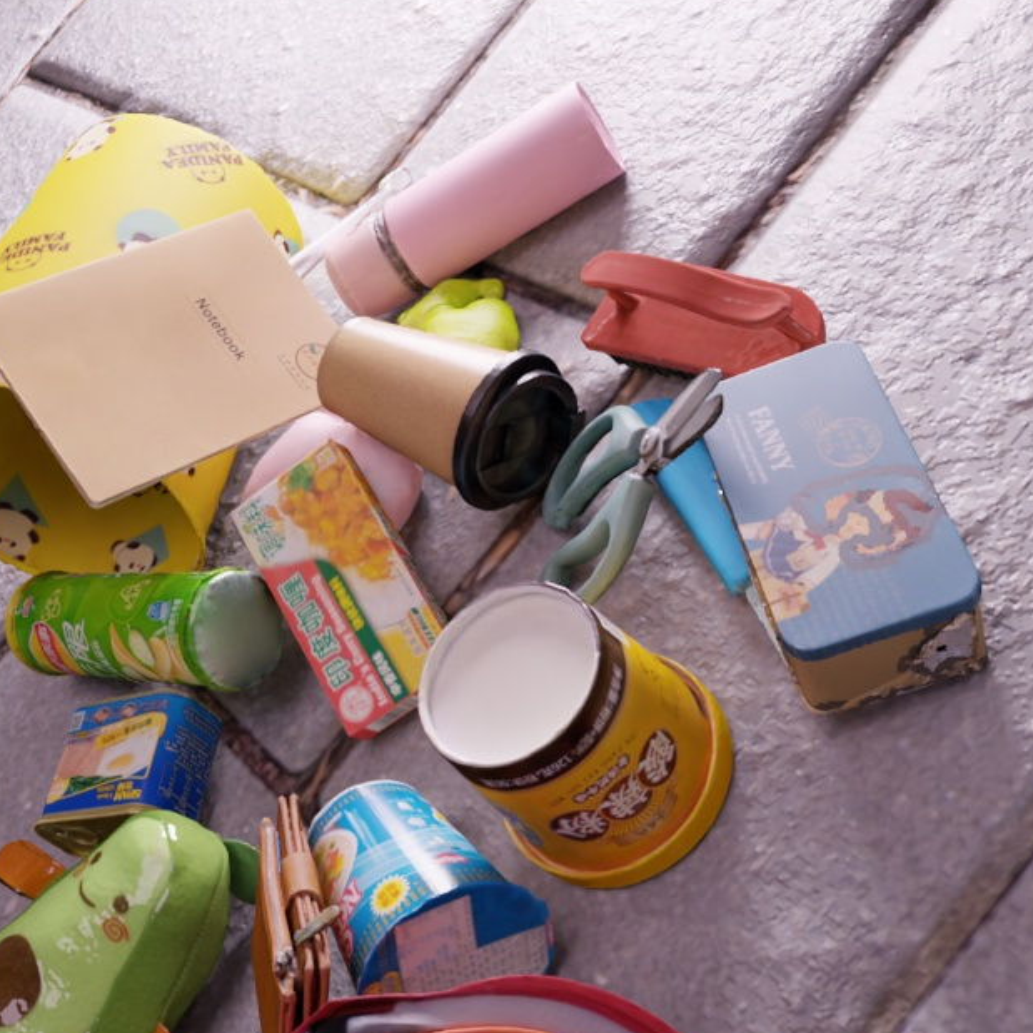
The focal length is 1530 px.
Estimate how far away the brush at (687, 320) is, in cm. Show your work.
Opposite edges: (581, 281), (825, 332)
Actual span across the view ~ 13.3 cm
Apparent span = sqrt((825 - 581)**2 + (332 - 281)**2) = 249 px
Distance = focal length * actual span / apparent span = 1530 * 13.3 / 249 = 81.7 cm
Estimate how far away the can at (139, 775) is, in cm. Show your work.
Opposite edges: (36, 832), (218, 718)
Actual span across the view ~ 12.8 cm
Apparent span = sqrt((218 - 36)**2 + (832 - 718)**2) = 215 px
Distance = focal length * actual span / apparent span = 1530 * 12.8 / 215 = 91.1 cm
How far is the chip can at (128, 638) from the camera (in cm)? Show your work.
Opposite edges: (4, 629), (285, 631)
Actual span across the view ~ 17.3 cm
Apparent span = sqrt((285 - 4)**2 + (631 - 629)**2) = 281 px
Distance = focal length * actual span / apparent span = 1530 * 17.3 / 281 = 94.2 cm
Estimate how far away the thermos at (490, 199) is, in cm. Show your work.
Opposite edges: (334, 290), (604, 123)
Actual span across the view ~ 20.7 cm
Apparent span = sqrt((604 - 334)**2 + (290 - 123)**2) = 317 px
Distance = focal length * actual span / apparent span = 1530 * 20.7 / 317 = 99.9 cm
